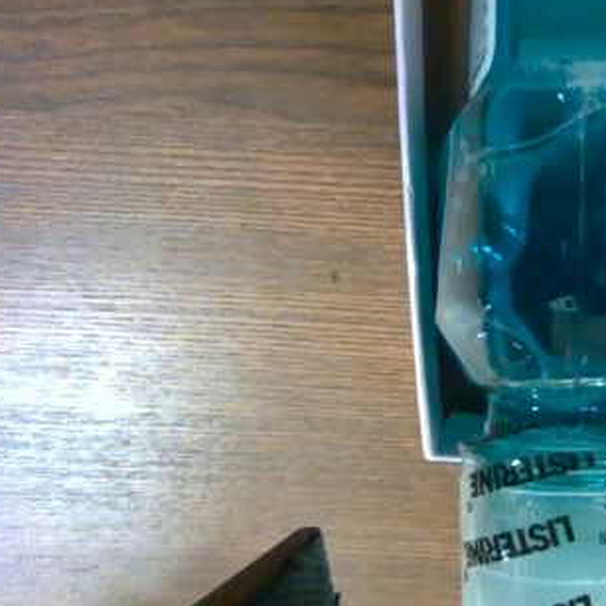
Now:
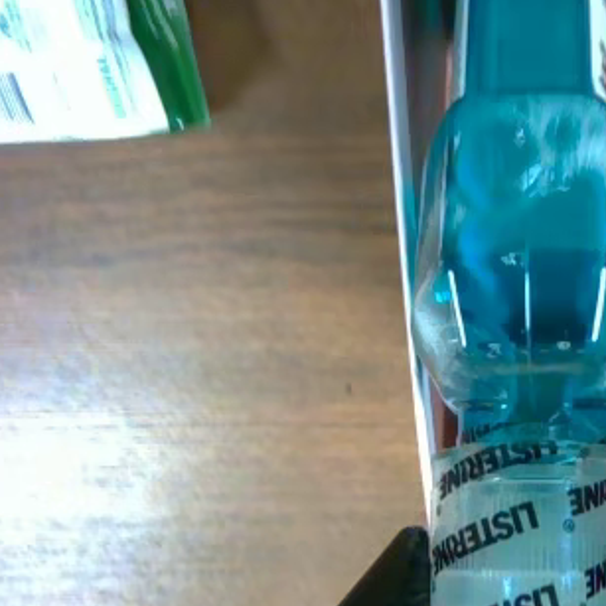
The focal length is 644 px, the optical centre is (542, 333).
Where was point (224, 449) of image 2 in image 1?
[194, 340]
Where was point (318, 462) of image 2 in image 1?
[300, 363]
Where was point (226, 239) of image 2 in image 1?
[189, 84]
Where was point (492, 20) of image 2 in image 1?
moved
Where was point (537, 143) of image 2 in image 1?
moved
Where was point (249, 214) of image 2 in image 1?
[217, 52]
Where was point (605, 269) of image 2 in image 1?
moved
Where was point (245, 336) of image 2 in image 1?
[215, 207]
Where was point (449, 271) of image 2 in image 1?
moved
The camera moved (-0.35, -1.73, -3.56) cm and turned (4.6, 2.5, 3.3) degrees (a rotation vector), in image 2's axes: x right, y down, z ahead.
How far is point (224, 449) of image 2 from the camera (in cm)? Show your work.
Same point in image 1: (194, 340)
Lens distortion: small
With the camera's turn undone = (194, 340) rotated by (-4.6, -2.5, -3.3) degrees = (157, 414)
Disparity in x = 157 - 224 = -67 px
Pixels from centre = 157 - 542 = -385 px
Depth = (focal length · move right - pixels from centre · move ahead) / disparity = (644 · (-0.35) - (-385) · (-3.56)) / (-67) = (-225.4 - 1370.6) / (-67) = -1596 / (-67) = 23.8 cm
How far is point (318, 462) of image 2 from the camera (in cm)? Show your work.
Same point in image 1: (300, 363)
Lens distortion: small
With the camera's turn undone = (300, 363) rotated by (-4.6, -2.5, -3.3) degrees = (269, 431)
Disparity in x = 269 - 318 = -49 px
Pixels from centre = 269 - 542 = -273 px
Depth = (focal length · move right - pixels from centre · move ahead) / disparity = (644 · (-0.35) - (-273) · (-3.56)) / (-49) = (-225.4 - 971.88) / (-49) = -1197.28 / (-49) = 24.4 cm
